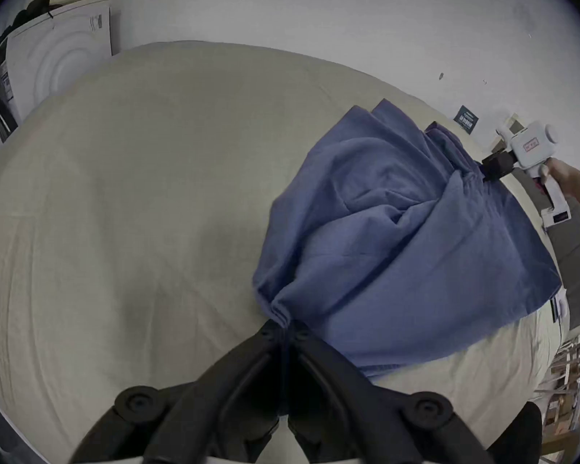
Question: The spot at pixel x=206, y=87 and the spot at pixel x=320, y=61: which one is nearer to the camera?
Answer: the spot at pixel x=206, y=87

Question: From the camera, how far is the spot at pixel x=318, y=60? No need to be exact.
Answer: around 0.61 m

Question: What is the distance between the camera and the spot at pixel x=303, y=89? No need to be exact.
Answer: around 0.31 m

Question: Need depth of the spot at pixel x=360, y=88 from the camera. No need to be exact.
Answer: around 0.44 m

